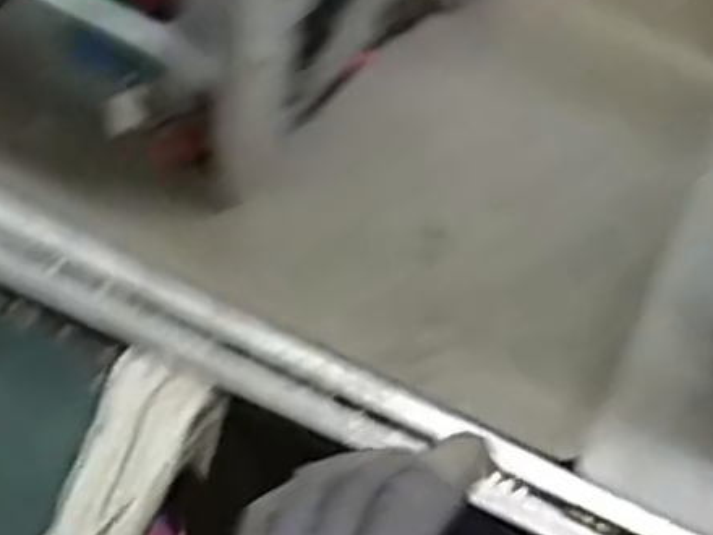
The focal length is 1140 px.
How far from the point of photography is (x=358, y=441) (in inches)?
25.28

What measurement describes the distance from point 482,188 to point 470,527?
0.199 metres

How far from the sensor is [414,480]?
374 millimetres

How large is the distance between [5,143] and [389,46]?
0.234 metres

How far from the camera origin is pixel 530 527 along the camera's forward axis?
2.062 feet

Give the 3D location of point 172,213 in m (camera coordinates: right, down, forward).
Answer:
(-0.106, -0.031, 0.648)

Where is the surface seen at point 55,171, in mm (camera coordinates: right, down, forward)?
(-177, -57, 657)

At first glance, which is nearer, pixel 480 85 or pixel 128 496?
pixel 128 496

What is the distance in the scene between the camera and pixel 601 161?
0.692 meters

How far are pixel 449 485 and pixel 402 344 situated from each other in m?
0.279

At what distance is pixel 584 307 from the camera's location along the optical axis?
683 millimetres

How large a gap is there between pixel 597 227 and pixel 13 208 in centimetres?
34.7

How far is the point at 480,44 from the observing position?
2.260 ft

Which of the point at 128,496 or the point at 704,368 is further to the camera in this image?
the point at 704,368

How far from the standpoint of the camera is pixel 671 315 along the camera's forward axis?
26.48 inches

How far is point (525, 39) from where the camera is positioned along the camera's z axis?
2.275 ft

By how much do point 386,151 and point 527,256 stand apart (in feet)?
0.347

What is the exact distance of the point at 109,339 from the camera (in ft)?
2.022

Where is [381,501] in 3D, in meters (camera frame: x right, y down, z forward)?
(0.008, 0.077, 0.371)

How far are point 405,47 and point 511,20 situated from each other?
67mm
